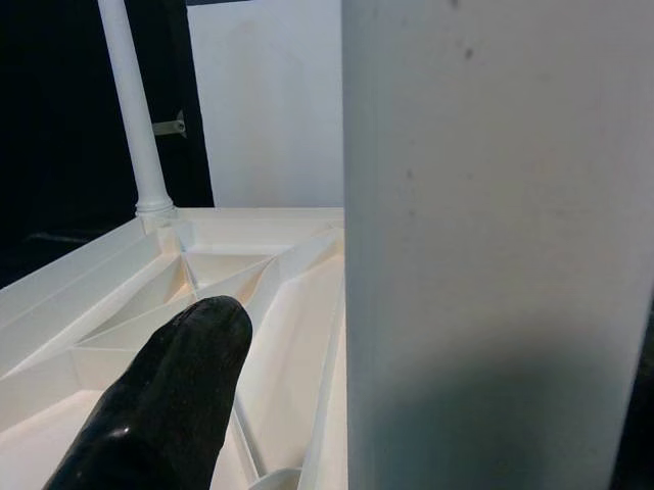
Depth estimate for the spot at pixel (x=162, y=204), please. About 50.5 cm
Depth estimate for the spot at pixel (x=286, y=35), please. About 56.3 cm
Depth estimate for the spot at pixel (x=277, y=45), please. About 56.9 cm
